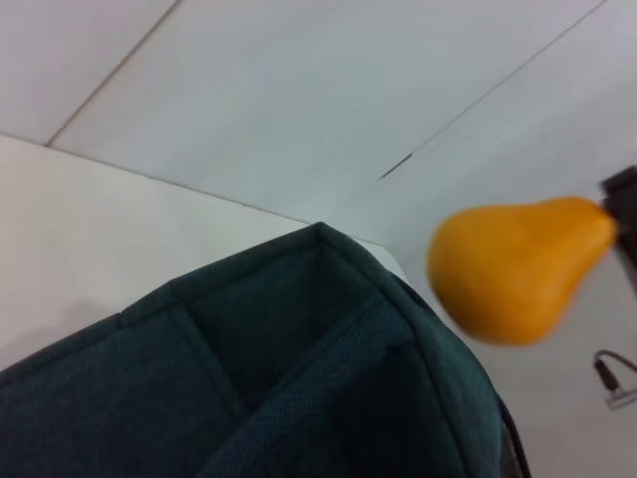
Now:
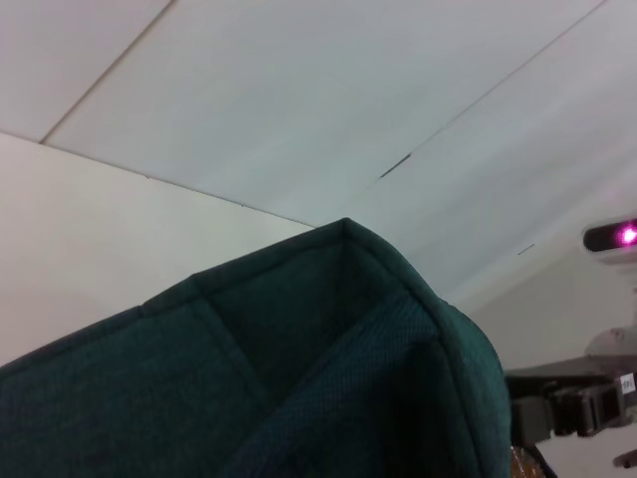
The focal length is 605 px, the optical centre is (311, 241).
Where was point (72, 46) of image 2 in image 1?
[74, 53]
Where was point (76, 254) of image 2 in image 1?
[78, 253]
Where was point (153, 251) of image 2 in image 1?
[155, 250]
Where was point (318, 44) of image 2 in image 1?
[315, 48]
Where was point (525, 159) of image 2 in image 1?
[527, 159]
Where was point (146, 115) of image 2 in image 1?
[148, 118]
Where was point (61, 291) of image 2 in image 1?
[63, 288]
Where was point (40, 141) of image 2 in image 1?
[45, 144]
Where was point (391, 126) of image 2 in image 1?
[391, 127]
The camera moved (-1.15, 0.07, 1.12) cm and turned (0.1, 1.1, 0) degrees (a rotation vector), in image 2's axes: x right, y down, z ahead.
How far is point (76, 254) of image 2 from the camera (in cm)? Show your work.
In image 1: (78, 253)
Lens distortion: small
With the camera's turn undone = (78, 253) rotated by (-0.1, -1.1, 0) degrees = (65, 254)
Shift in x = 65 - 76 = -11 px
Pixels from centre = 65 - 311 = -246 px
Depth = (focal length × move right - pixels from centre × move ahead) / shift = (605 × (-1.15) - (-246) × 1.12) / (-11) = (-695.75 - (-275.52)) / (-11) = -420.23 / (-11) = 38.2 cm
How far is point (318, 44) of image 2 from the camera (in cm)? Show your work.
In image 1: (315, 48)
Lens distortion: small
With the camera's turn undone = (315, 48) rotated by (-0.1, -1.1, 0) degrees = (303, 49)
Shift in x = 303 - 318 = -15 px
Pixels from centre = 303 - 311 = -8 px
Depth = (focal length × move right - pixels from centre × move ahead) / shift = (605 × (-1.15) - (-8) × 1.12) / (-15) = (-695.75 - (-8.96)) / (-15) = -686.79 / (-15) = 45.8 cm
